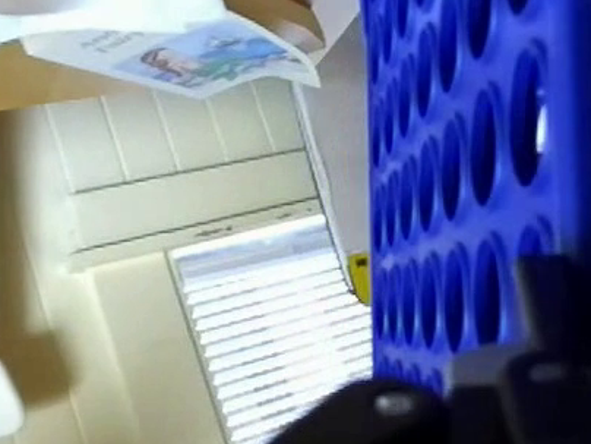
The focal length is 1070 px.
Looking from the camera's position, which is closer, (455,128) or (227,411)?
(455,128)

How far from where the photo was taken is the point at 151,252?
65.02 inches

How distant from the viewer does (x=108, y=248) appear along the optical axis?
5.354 feet

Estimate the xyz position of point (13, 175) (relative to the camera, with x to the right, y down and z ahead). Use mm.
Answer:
(-400, -69, 1607)

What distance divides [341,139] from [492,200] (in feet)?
5.189

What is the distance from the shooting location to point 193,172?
1.711 m

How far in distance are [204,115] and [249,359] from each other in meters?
0.395

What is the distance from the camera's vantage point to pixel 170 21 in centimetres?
70.0

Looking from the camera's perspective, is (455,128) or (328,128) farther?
(328,128)

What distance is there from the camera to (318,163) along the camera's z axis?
175.3 cm

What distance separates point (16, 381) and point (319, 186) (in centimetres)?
54.9

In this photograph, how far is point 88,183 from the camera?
1643 mm

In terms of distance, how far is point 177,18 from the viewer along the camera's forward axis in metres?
0.697

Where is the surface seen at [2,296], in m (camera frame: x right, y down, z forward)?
(-0.406, 0.104, 1.574)

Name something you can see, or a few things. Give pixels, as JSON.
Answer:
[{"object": "blue grid", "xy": [449, 85]}]

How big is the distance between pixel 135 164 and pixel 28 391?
1.204ft

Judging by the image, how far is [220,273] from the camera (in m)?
1.700
